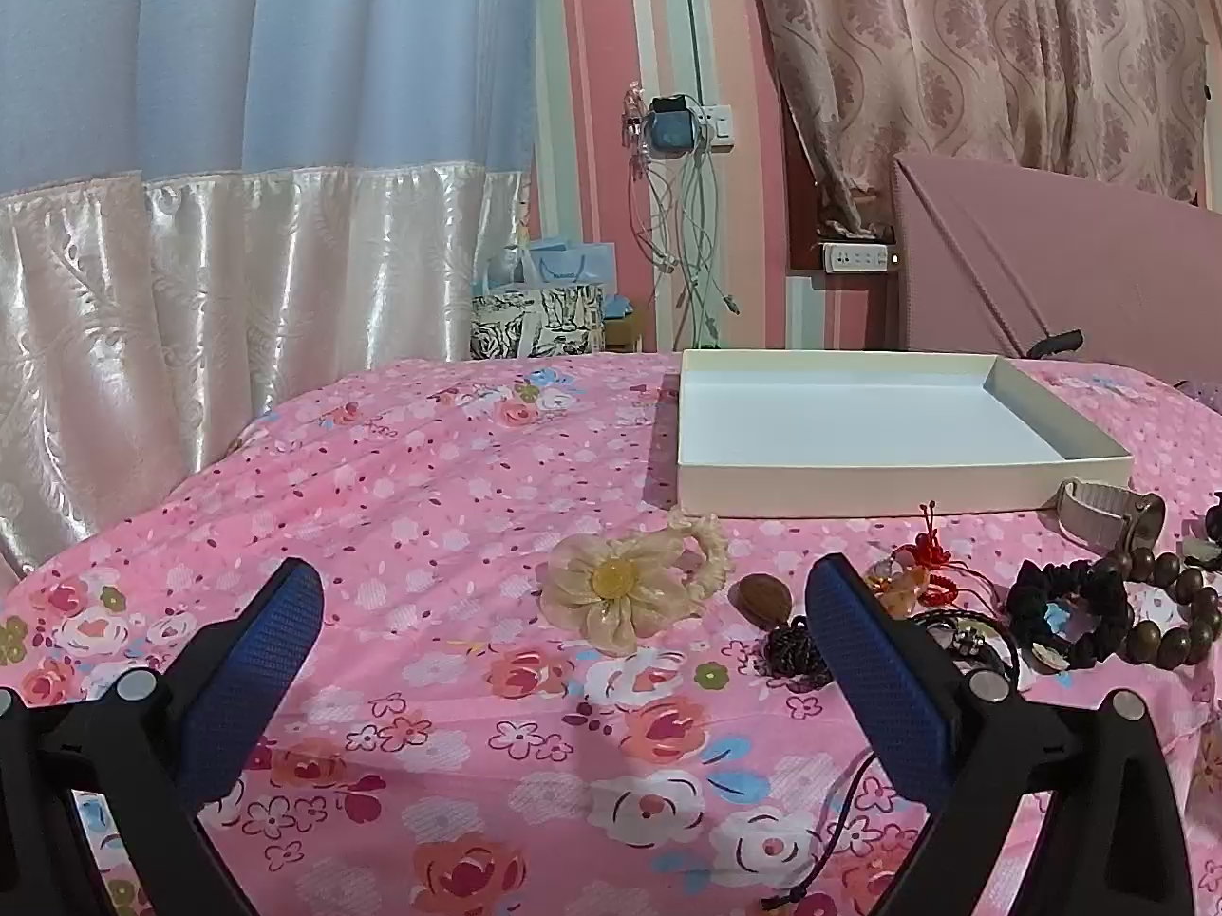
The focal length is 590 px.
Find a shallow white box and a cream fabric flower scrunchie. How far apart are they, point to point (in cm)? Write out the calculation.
Shallow white box: at (780, 434), depth ≈ 42.5 cm
Cream fabric flower scrunchie: at (616, 592), depth ≈ 24.7 cm
Offset across the image ≈ 15.3 cm
Depth offset = 42.5 − 24.7 = 17.8 cm
Straight-line distance = √(offset across the image² + depth offset²) = √(15.3² + 17.8²) = 23.5 cm
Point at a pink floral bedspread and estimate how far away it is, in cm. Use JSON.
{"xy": [474, 820], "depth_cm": 15.3}
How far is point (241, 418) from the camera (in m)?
0.489
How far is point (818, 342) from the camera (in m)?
1.211
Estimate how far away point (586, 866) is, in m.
0.135
